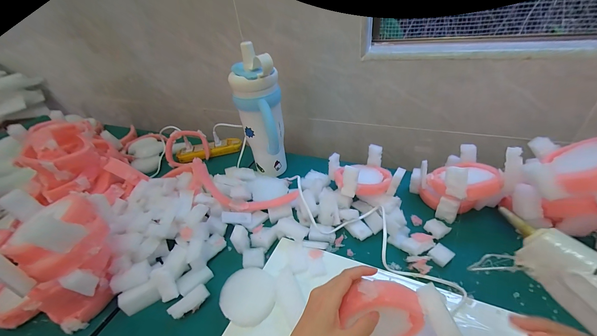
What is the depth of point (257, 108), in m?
0.497
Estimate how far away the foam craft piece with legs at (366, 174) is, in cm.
51.8
